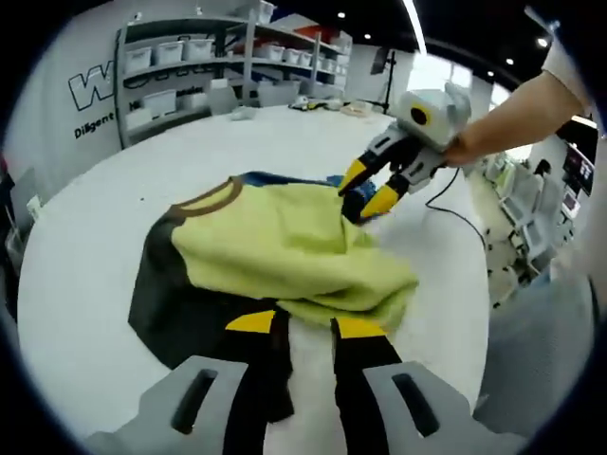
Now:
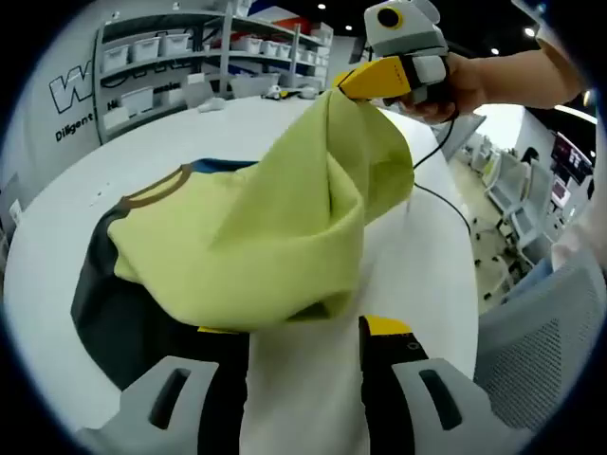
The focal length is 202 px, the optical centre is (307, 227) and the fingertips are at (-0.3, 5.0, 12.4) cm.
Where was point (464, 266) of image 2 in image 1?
[478, 279]
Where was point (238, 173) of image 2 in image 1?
[289, 188]
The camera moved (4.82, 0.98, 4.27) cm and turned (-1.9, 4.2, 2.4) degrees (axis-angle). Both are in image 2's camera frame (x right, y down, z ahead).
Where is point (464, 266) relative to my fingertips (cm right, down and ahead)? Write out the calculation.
In image 1: (478, 279)
Lens distortion: too large to triangulate
Depth by eye ~ 20.0 cm
Right of the camera ~ 20.4 cm
Down from the camera ~ 5.2 cm
Offset = (right, down, depth) - fingertips = (20.4, 5.2, 20.0) - (-0.3, 5.0, 12.4) = (20.7, 0.2, 7.6) cm
Between the fingers? no
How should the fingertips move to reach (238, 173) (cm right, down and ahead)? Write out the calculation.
In image 1: (289, 188)
Lens distortion: too large to triangulate
Depth by eye ~ 27.6 cm
Right of the camera ~ -10.1 cm
Down from the camera ~ -7.8 cm
Offset = (right, down, depth) - fingertips = (-10.1, -7.8, 27.6) - (-0.3, 5.0, 12.4) = (-9.8, -12.8, 15.2) cm
Between the fingers? no
